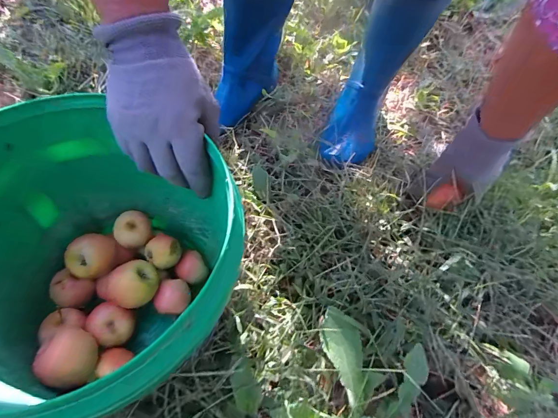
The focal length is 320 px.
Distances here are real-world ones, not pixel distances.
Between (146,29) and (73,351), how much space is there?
0.324m

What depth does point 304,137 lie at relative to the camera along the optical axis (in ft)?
2.046

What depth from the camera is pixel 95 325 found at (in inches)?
14.11

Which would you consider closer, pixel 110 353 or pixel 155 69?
pixel 155 69

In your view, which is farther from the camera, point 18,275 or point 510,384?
point 510,384

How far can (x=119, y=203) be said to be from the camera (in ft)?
1.310

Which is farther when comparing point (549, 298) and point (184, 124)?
point (549, 298)

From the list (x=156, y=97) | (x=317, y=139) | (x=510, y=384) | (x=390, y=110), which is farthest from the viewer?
(x=390, y=110)

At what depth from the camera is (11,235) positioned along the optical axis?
0.314m

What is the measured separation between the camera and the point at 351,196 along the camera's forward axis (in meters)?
0.541

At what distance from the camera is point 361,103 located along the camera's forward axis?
572mm

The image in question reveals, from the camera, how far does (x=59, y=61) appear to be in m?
0.575

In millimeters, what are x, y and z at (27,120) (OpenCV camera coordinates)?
(-233, -82, 269)

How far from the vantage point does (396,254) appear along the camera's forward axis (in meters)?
0.487

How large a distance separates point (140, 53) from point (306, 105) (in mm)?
440

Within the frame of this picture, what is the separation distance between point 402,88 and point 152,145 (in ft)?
2.003

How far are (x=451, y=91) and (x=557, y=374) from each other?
1.756 feet

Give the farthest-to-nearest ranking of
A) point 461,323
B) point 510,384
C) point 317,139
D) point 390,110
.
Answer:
point 390,110, point 317,139, point 461,323, point 510,384

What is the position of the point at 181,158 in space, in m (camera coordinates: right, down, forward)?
(-0.085, -0.044, 0.267)

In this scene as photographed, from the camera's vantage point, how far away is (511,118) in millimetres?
368

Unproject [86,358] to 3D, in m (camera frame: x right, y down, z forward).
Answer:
(-0.209, 0.163, 0.324)

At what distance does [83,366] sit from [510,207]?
2.039 ft

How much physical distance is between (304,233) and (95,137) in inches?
12.17
